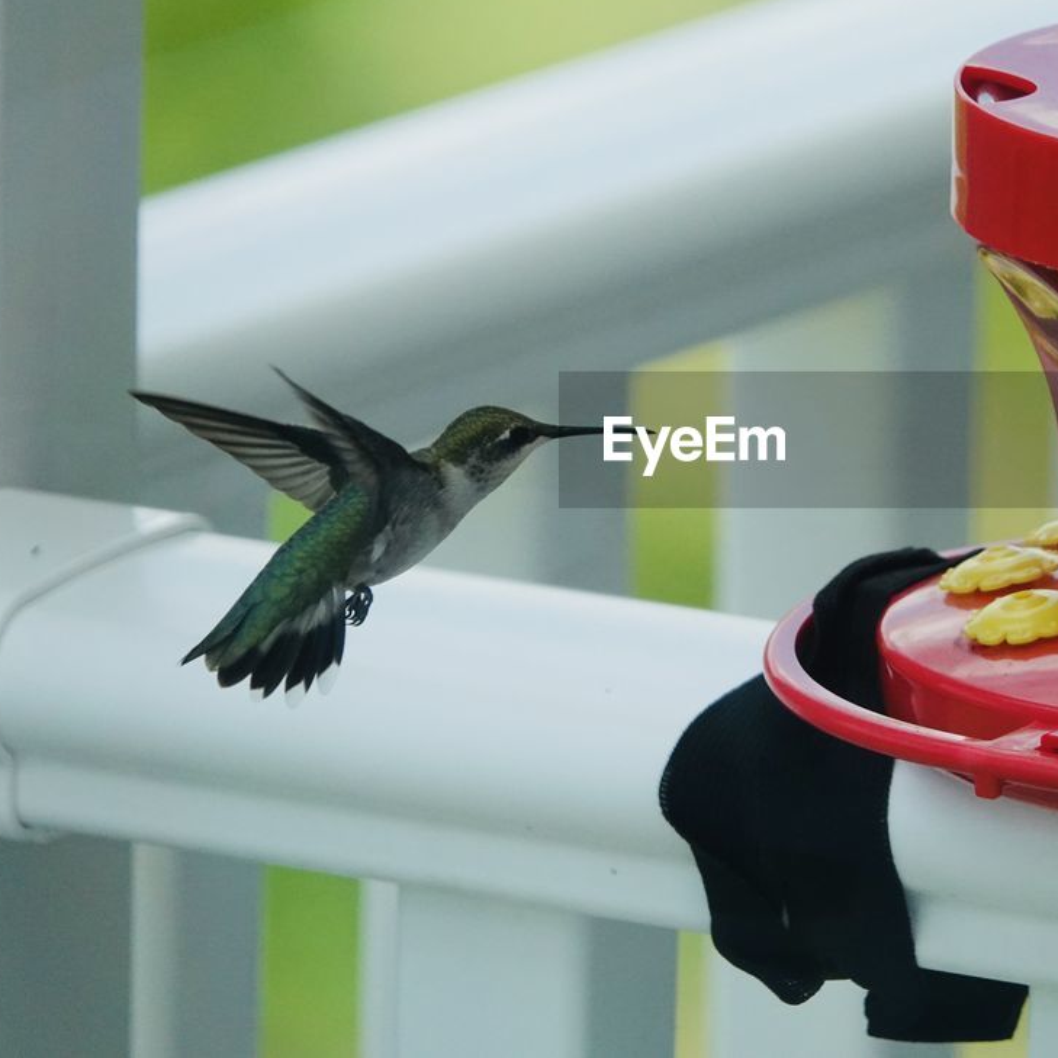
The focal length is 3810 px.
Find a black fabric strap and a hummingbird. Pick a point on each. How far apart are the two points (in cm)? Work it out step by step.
Black fabric strap: at (819, 835), depth ≈ 80.5 cm
Hummingbird: at (344, 523), depth ≈ 64.7 cm
Offset across the image ≈ 10.6 cm
Depth offset = 80.5 − 64.7 = 15.8 cm
Total distance = √(offset across the image² + depth offset²) = √(10.6² + 15.8²) = 19.0 cm
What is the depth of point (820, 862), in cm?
80.8
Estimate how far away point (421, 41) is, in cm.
89.1
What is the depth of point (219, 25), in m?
0.845
